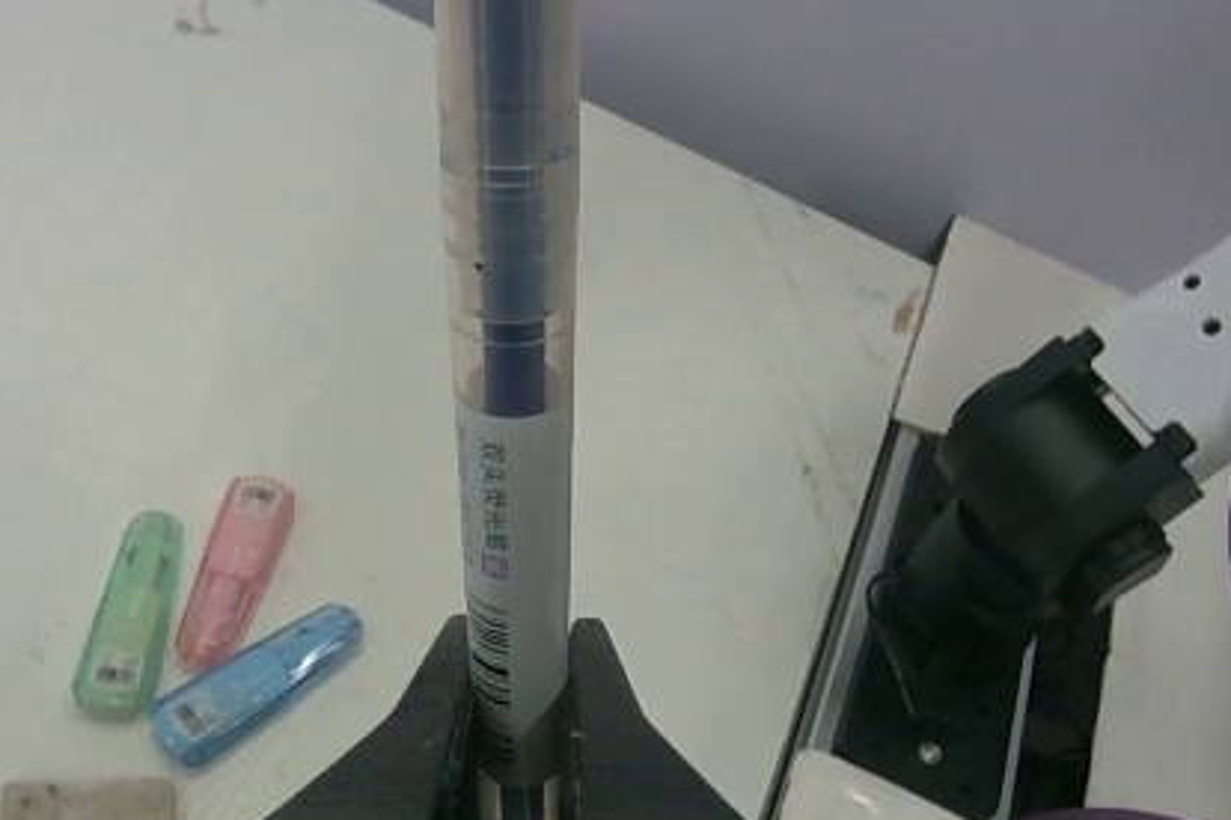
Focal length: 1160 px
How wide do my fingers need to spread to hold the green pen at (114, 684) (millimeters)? It measures about 25 mm.
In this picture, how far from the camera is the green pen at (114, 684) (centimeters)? Estimated at 40.4 cm.
